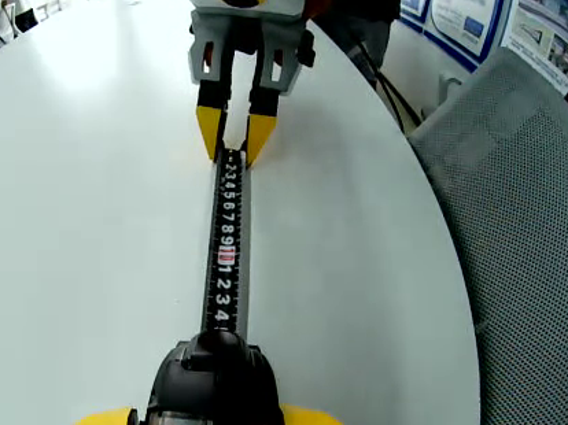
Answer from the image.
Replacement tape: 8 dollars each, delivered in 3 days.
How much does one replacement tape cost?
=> 8 dollars
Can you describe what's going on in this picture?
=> A gripper with yellow-tipped fingers is holding the end of a black measuring tape with white numbers, which stretches over a white table. The tape runs to a black object near the bottom edge, where more yellow tips show. A grey mesh surface and some posters with blue borders are visible on the right.
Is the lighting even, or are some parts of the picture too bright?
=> Some parts are too bright, especially the upper left.
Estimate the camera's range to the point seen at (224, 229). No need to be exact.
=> 193 mm
